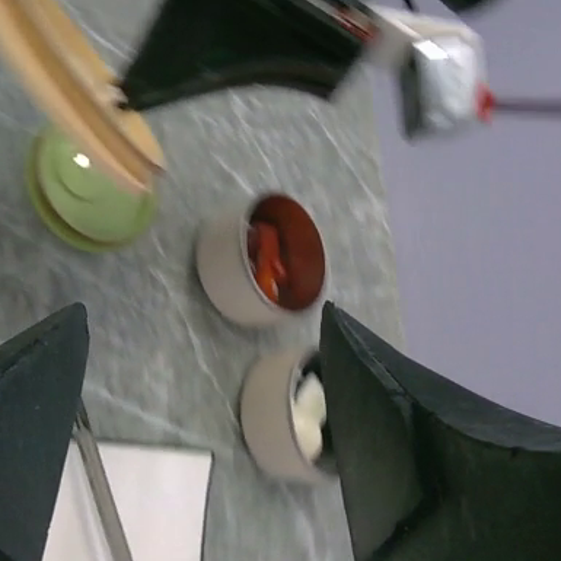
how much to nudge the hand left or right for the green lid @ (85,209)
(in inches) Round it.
4 left
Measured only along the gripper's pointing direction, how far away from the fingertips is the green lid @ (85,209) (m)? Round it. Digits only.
0.22
